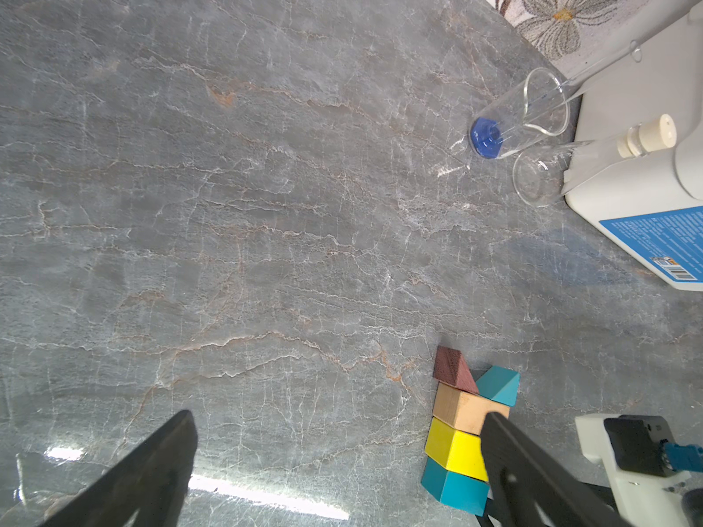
### I'd like to know the distance between the point at (657, 96) and the point at (548, 378). (Unit: cm)
30.0 cm

### what depth is the point at (313, 106) at
(Unit: cm)
25.0 cm

### When you look at this photo, can you tell me which of the two, the point at (526, 342) or the point at (373, 47), is positioned farther away from the camera that took it?
The point at (526, 342)

### Say which is nearer to the lens: the point at (548, 378) or the point at (415, 120).
The point at (415, 120)

### Compute the depth of the point at (412, 167) in camera coordinates. (Unit: cm)
28.9 cm

### For this image, is the point at (657, 96) less than 70 cm away from the camera? Yes or no?
Yes

